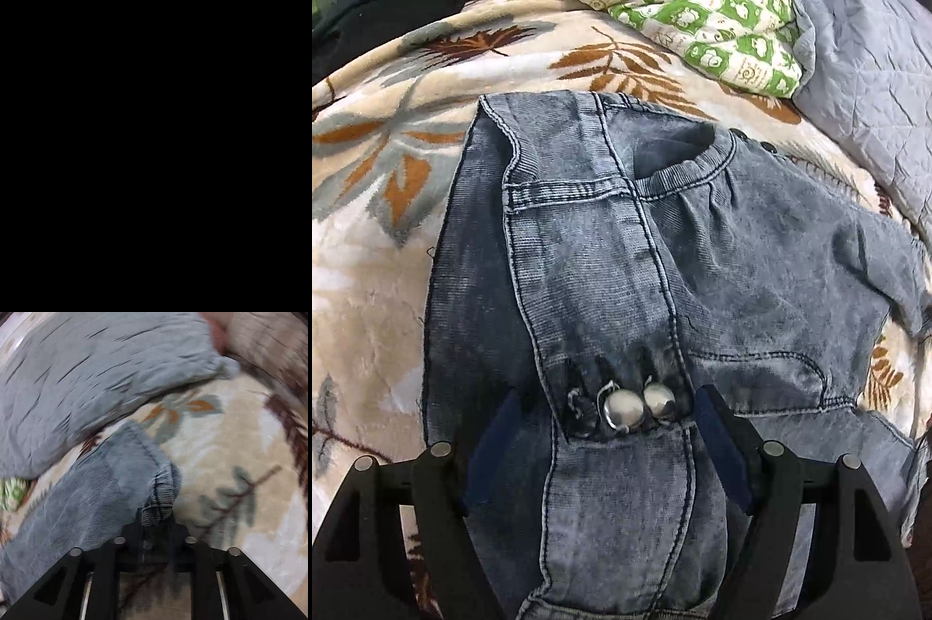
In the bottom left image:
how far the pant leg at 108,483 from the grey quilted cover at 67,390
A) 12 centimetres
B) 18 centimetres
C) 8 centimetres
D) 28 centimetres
B) 18 centimetres
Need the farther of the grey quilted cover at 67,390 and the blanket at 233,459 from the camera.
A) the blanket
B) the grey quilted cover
B) the grey quilted cover
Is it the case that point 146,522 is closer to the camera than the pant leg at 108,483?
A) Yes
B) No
A) Yes
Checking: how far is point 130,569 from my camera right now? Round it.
6 centimetres
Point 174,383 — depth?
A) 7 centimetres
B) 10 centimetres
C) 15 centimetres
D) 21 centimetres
D) 21 centimetres
